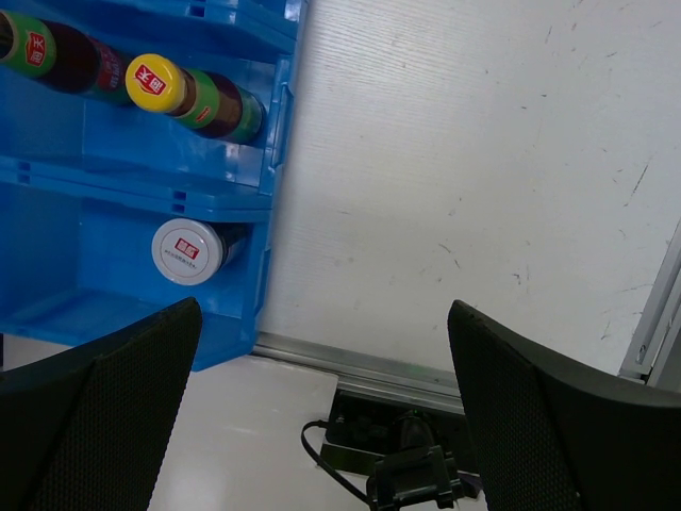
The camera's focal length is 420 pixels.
From the point at (604, 374), how far is the point at (351, 298), in mm? Roughly 393 mm.
does the point at (147, 23) sit closer to the lens than the point at (317, 274) does yes
Between the point at (84, 482) and the point at (317, 274), what's the distance, in mm? roughly 388 mm
In terms of distance to the camera, which is greater: the point at (283, 442) or the point at (659, 146)? Probably the point at (283, 442).
Tell me the distance from the viewpoint to the point at (604, 374). I need it in mm. It's about 83 mm away.
depth of the point at (84, 482)
I need it in mm. It's 83 mm away.
Camera-to-point at (351, 298) range, in mm? 473 mm or so.
